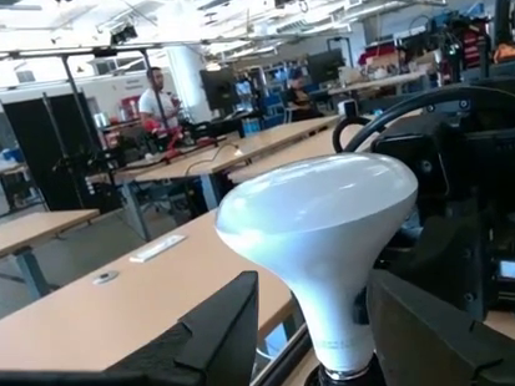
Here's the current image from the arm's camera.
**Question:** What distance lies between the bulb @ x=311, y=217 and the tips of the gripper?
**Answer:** 7 cm.

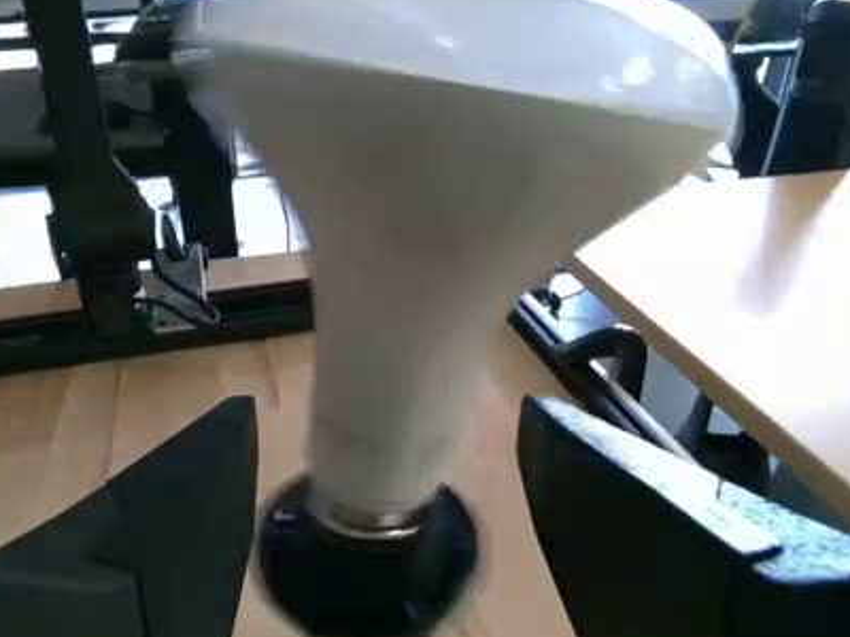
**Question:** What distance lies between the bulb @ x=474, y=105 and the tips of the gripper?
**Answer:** 5 cm.

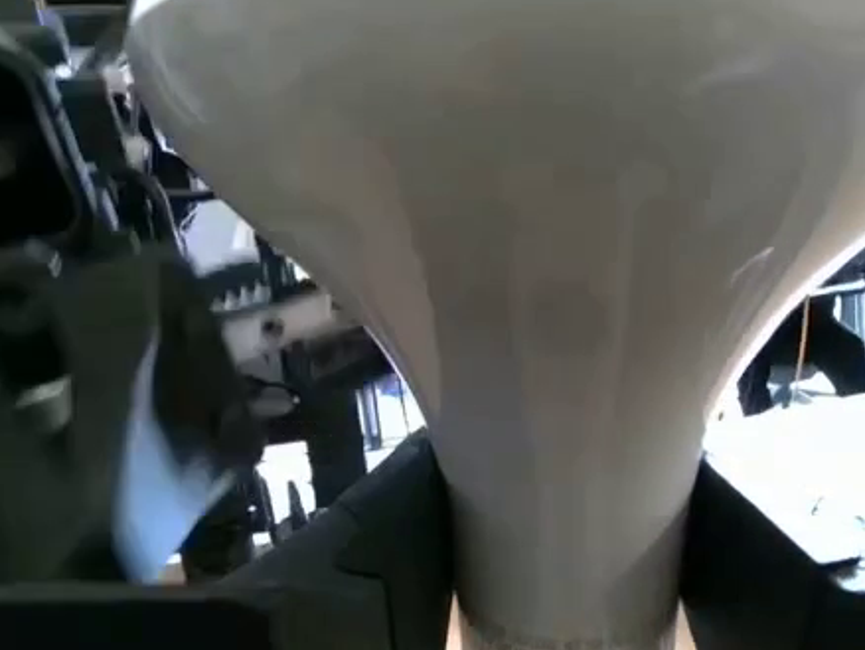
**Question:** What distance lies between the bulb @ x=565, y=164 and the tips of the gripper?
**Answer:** 7 cm.

